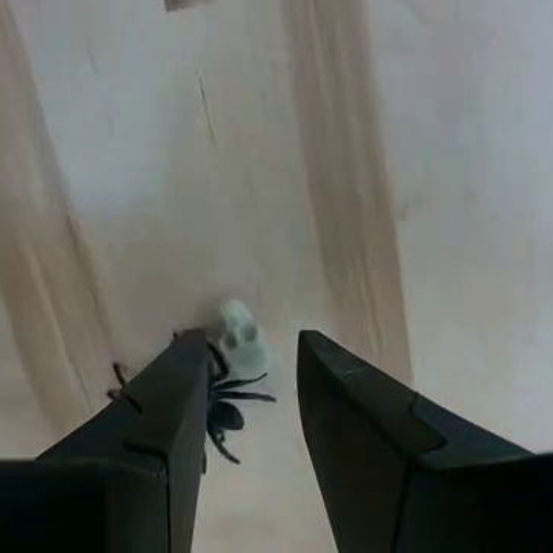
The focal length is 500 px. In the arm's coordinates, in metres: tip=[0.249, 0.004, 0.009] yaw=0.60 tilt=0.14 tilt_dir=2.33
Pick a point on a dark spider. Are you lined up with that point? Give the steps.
Dark spider: at (226, 420)
Spot straight below the gripper: (258, 329)
Error right in the picture ≈ -0.008 m
Error up in the picture ≈ -0.025 m
Picture right, in the arm's axes = (cos(yaw), sin(yaw)) = (cos(0.60), sin(0.60)) = (0.825, 0.565)
Picture up, in the arm's axes = (-sin(yaw), cos(yaw)) = (-0.565, 0.825)
Move = error right × picture right + error up × picture up = -0.008 × (0.825, 0.565) + (-0.025) × (-0.565, 0.825) = (0.008, -0.025) m
Target = tip + move = (0.249, 0.004) + (0.008, -0.025) = (0.257, -0.021) m
Distance to move = √(0.008² + (-0.025)²) = 0.026 m
Lined up (within 0.02 m)? 0.026 ≥ 0.02, so no
